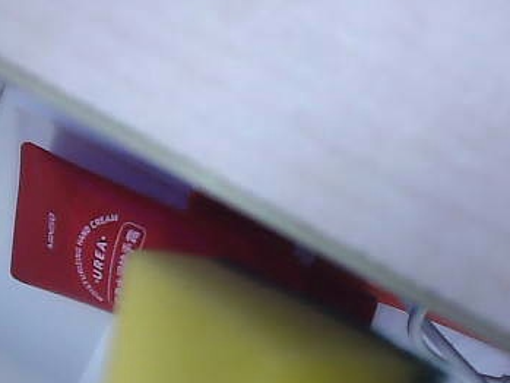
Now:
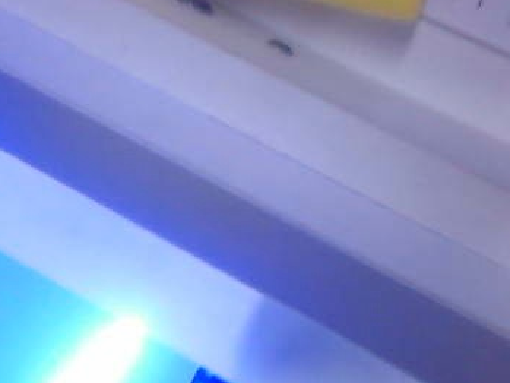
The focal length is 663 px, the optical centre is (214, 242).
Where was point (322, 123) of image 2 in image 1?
out of view
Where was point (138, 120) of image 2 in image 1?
out of view
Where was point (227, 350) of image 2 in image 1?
out of view
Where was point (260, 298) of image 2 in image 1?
out of view
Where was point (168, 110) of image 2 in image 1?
out of view
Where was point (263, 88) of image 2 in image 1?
out of view
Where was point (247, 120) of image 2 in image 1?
out of view
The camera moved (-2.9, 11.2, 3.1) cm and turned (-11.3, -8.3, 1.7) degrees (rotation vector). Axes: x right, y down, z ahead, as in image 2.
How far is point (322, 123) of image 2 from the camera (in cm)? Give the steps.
In image 1: out of view, so can't triangulate
Depth by eye: about 17.9 cm
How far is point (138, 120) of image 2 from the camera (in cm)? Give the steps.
In image 1: out of view, so can't triangulate
Depth by eye: about 16.4 cm
